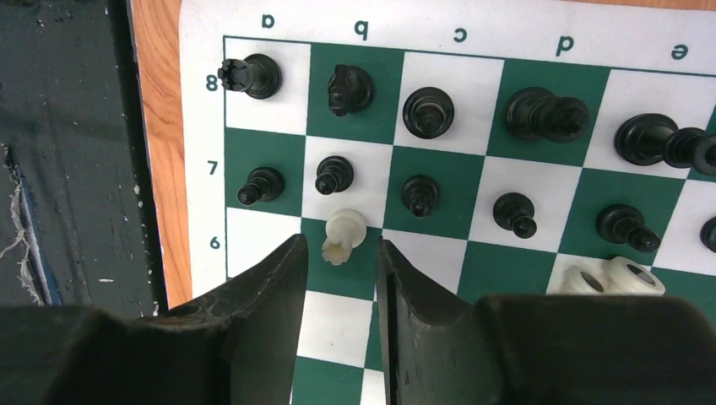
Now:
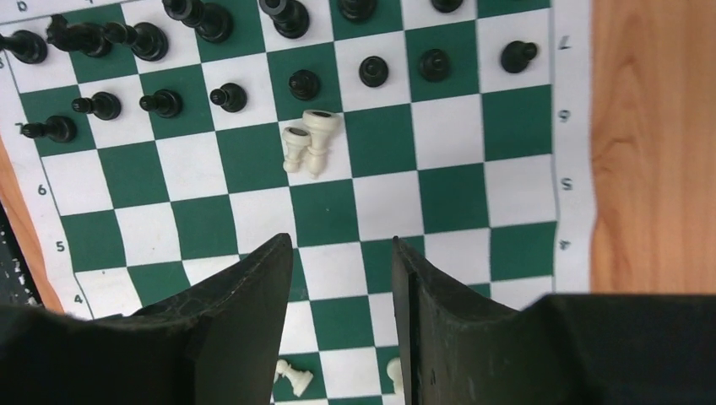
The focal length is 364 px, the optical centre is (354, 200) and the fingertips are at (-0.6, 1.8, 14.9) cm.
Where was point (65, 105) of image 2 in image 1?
[279, 156]
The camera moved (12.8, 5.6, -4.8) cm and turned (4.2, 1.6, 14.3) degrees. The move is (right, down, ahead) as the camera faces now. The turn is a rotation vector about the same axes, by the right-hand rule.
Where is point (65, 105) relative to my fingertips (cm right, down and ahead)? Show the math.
Match in image 1: (279, 156)
Lens distortion: small
With the camera's turn undone = (279, 156) rotated by (-4.2, -1.6, -14.3) degrees = (264, 204)
Shift in x = 264 - 65 = 199 px
Pixels from centre = 264 - 354 = -90 px
Depth = (focal length * move right - pixels from centre * move ahead) / shift = (364 * 12.8 - (-90) * (-4.8)) / 199 = (4659.2 - 432) / 199 = 4227.2 / 199 = 21.2 cm
Right of the camera ~ -17.1 cm
Down from the camera ~ -5.7 cm
Offset = (right, down, depth) - fingertips = (-17.1, -5.7, 21.2) - (-0.6, 1.8, 14.9) = (-16.5, -7.5, 6.3) cm
Between the fingers? no
